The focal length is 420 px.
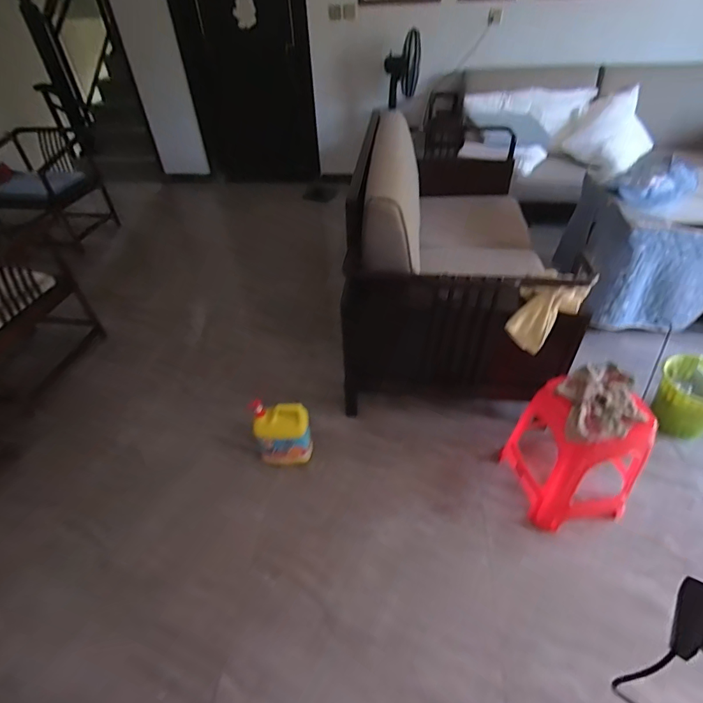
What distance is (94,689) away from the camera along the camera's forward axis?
1.257 metres

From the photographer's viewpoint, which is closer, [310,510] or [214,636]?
[214,636]

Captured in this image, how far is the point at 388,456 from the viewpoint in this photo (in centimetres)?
181.0

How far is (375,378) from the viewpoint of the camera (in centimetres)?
184.5

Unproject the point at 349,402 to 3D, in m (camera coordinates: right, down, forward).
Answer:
(-0.007, 0.229, 1.899)

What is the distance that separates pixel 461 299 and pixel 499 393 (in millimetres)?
580

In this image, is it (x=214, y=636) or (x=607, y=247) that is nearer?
(x=214, y=636)

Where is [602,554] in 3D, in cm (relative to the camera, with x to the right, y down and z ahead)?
(85.5, 69.2, 143.1)

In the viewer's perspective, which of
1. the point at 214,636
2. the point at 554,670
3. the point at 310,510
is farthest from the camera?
the point at 310,510

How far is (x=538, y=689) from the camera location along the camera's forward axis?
1.201m

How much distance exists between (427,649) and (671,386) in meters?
1.384

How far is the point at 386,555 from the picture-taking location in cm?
146.6

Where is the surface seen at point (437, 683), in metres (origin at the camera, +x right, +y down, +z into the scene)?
(0.249, 0.958, 1.212)

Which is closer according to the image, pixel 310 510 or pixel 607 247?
pixel 310 510

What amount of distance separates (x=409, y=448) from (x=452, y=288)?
79.1 centimetres

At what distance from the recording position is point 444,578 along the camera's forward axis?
139.9 cm

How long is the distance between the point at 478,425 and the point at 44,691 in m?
1.721

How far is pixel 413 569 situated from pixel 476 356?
2.566ft

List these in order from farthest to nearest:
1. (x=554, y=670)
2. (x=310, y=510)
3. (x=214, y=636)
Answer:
(x=310, y=510)
(x=214, y=636)
(x=554, y=670)

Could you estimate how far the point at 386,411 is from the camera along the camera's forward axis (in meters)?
1.862

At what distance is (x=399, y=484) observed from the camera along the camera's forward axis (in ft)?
5.570

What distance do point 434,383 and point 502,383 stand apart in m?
0.295

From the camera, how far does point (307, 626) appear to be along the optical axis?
135.9 centimetres
